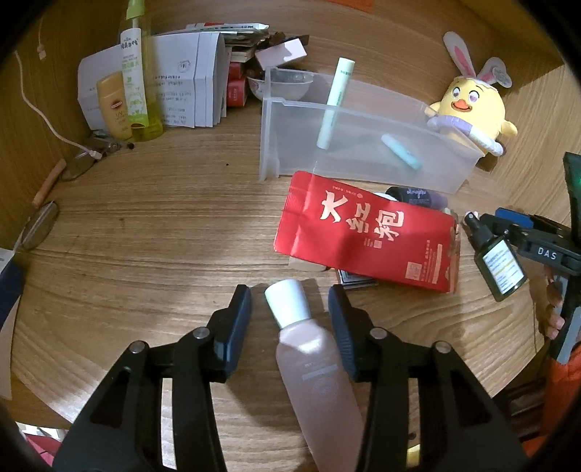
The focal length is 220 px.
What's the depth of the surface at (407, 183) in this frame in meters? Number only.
0.224
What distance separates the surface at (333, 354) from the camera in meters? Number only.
0.094
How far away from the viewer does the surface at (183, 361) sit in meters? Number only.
0.060
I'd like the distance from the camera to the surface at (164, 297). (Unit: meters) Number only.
0.121
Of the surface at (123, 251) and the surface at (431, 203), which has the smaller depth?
surface at (123, 251)
